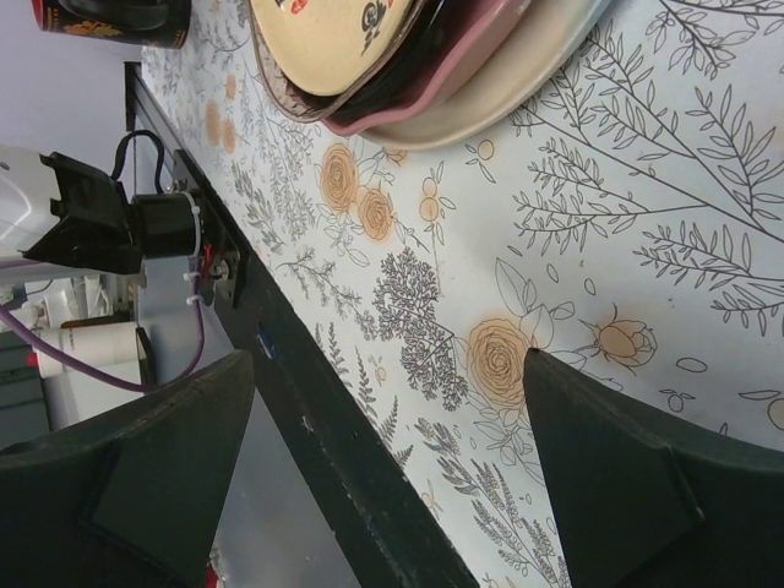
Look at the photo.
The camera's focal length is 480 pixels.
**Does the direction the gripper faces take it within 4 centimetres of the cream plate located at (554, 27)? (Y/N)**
N

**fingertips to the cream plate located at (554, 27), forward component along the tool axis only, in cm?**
8.2 centimetres.

